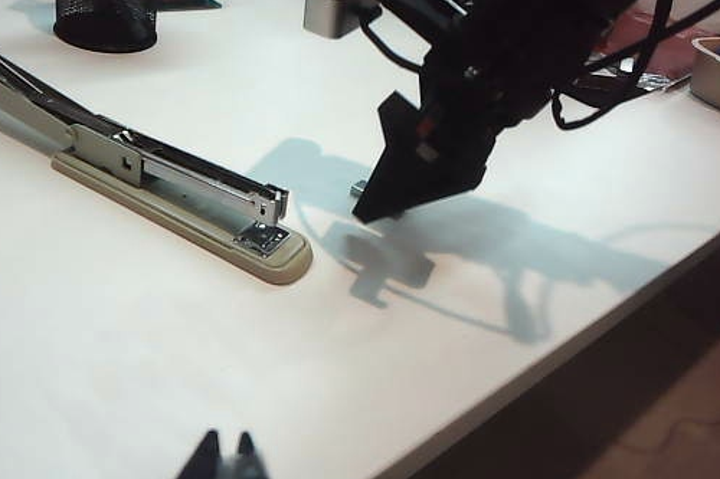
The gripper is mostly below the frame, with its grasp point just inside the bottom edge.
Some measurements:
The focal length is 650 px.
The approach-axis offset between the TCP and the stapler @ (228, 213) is 24.4 centimetres.
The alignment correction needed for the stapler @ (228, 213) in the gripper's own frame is 2.7 centimetres to the left and 10.4 centimetres down.
